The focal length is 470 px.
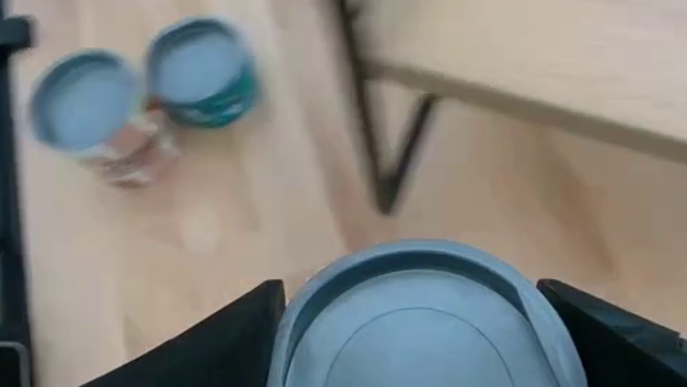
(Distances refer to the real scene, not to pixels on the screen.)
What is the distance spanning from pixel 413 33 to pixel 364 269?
3.15 inches

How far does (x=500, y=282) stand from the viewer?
0.301 feet

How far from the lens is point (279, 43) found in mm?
333

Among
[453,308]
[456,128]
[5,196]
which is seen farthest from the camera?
[5,196]

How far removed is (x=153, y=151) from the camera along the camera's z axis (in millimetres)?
294

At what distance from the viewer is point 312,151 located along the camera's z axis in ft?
0.984

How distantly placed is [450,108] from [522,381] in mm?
235

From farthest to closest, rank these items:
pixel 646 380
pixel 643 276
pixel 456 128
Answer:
pixel 456 128
pixel 643 276
pixel 646 380

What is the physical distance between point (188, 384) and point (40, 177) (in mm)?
321

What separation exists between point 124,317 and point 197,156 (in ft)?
0.355

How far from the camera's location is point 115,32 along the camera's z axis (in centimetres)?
35.9

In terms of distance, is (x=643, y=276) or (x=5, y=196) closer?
(x=643, y=276)

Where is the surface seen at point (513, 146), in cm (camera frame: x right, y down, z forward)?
(10.5, -2.9, 28.1)

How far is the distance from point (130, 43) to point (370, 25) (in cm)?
26.9

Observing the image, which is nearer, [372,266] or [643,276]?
[372,266]

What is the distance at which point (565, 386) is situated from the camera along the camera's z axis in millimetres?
78

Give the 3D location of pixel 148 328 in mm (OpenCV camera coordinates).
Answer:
(-113, 79, 273)

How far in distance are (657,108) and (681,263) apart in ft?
0.545

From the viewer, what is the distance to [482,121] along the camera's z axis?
29.0 centimetres

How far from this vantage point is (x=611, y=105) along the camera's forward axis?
0.413ft

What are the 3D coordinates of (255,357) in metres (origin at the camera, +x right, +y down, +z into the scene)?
(-0.016, 0.029, 0.083)

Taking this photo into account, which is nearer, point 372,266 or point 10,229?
point 372,266

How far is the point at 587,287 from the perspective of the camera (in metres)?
0.245
